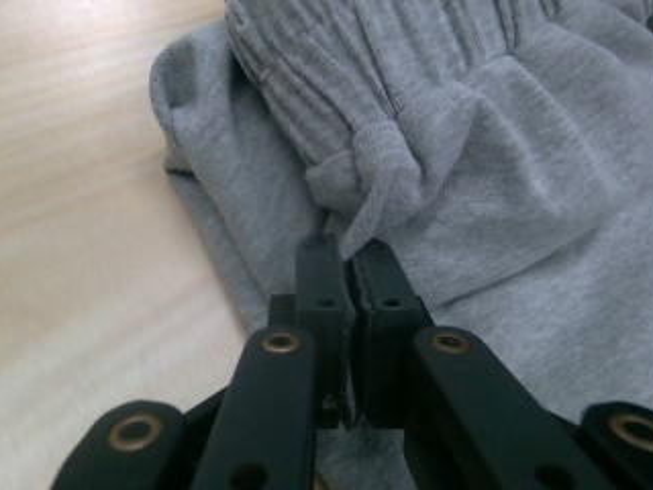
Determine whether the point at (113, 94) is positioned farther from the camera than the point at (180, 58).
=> yes
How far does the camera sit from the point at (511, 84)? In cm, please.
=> 11.0 centimetres
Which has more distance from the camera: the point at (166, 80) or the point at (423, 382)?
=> the point at (166, 80)
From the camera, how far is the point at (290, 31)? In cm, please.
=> 9.7 centimetres
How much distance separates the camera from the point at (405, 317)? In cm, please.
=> 7.7 centimetres
